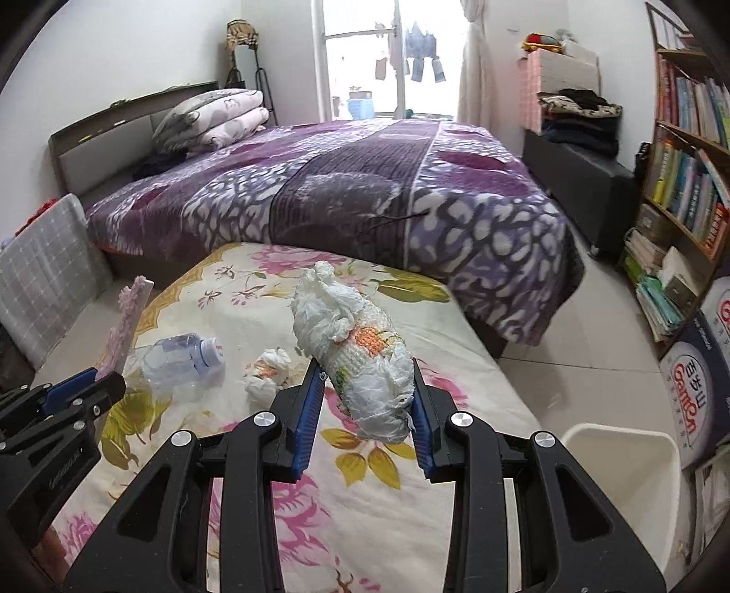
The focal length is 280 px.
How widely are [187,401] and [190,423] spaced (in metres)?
0.030

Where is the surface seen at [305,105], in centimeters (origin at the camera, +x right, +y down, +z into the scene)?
(-54.4, -176.1, 210.1)

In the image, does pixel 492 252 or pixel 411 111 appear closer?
pixel 492 252

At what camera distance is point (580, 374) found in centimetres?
52.6

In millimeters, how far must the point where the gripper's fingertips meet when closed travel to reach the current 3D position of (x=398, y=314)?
231

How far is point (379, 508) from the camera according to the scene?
185 mm

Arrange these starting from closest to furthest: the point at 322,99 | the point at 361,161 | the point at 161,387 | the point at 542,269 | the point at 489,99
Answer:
the point at 161,387 < the point at 542,269 < the point at 361,161 < the point at 489,99 < the point at 322,99

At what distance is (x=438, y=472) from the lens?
0.203ft

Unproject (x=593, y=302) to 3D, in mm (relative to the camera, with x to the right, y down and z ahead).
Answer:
(755, 16, 705)

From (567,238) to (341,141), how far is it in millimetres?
792

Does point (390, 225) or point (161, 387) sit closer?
point (161, 387)

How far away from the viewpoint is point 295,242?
0.500 m

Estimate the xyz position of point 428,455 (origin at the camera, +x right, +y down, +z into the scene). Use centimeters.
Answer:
(1.7, 4.4, 6.8)

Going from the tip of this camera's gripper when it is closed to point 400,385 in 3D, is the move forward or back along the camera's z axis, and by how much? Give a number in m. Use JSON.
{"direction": "back", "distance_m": 0.034}

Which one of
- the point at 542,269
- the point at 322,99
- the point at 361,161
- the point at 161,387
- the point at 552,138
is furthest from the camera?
the point at 322,99

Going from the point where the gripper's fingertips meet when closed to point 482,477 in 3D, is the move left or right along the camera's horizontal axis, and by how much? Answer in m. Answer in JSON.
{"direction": "right", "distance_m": 0.026}

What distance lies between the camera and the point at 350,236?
46.8cm

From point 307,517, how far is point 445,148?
0.863 metres

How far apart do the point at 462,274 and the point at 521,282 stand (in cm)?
9.8

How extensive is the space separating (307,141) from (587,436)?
47.22 inches

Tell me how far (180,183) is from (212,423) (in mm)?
810

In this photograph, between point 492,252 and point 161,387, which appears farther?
point 492,252

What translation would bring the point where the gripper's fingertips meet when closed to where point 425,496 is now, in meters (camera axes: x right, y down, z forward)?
(0.049, 0.131, 0.061)

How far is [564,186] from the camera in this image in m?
1.116

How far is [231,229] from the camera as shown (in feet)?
1.771

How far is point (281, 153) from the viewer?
2.726 ft

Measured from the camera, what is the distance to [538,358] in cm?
58.2
